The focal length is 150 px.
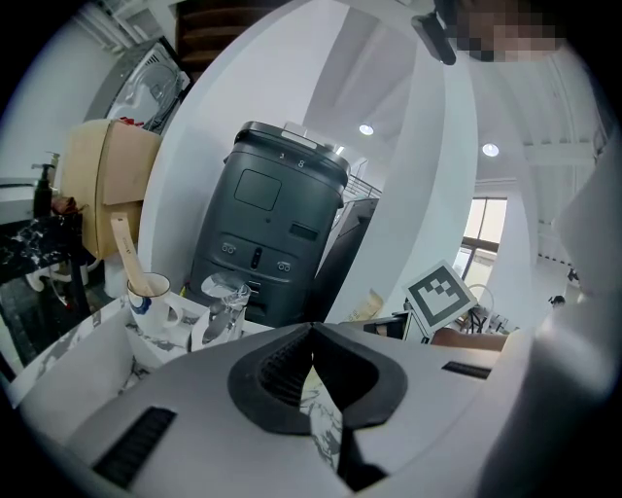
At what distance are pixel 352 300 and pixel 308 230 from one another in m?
0.313

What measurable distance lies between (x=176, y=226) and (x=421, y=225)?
892 millimetres

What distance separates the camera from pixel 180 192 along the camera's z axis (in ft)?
1.550

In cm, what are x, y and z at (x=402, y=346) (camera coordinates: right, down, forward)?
(4.9, 5.2, 6.2)

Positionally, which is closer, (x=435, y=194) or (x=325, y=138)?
(x=435, y=194)

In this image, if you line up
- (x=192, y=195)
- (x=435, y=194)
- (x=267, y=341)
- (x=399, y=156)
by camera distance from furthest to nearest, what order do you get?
1. (x=192, y=195)
2. (x=399, y=156)
3. (x=435, y=194)
4. (x=267, y=341)

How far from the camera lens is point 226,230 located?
1.699 feet

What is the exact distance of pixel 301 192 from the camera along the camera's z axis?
1.779ft

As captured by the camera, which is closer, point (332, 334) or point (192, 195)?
point (332, 334)

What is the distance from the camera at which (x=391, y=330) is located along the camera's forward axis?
162 mm

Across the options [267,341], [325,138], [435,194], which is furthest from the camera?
[325,138]

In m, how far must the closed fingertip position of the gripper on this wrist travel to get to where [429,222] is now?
0.352

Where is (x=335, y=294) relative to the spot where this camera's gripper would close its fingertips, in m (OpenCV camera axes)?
(0.139, 0.199, 0.695)

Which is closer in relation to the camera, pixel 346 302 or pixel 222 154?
pixel 346 302

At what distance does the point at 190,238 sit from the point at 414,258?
0.972m

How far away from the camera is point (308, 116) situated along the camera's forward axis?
394.4 centimetres

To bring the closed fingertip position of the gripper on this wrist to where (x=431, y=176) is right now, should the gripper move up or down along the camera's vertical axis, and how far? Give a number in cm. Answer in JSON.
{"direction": "up", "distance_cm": 23.9}

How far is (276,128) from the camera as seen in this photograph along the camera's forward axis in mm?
414

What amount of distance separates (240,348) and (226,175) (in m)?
0.620

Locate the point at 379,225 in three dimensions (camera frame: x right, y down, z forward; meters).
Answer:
(0.236, -0.084, 0.467)

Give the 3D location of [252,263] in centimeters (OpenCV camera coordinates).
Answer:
(-22.8, 5.3, 55.8)

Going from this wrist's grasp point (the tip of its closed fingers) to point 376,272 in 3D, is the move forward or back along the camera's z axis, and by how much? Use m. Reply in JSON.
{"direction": "forward", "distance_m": 0.291}

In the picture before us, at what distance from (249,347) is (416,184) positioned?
0.485m

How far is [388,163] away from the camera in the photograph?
5041mm

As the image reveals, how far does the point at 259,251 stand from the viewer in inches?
21.82

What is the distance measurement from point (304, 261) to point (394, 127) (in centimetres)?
618.0

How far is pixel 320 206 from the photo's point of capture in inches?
22.83
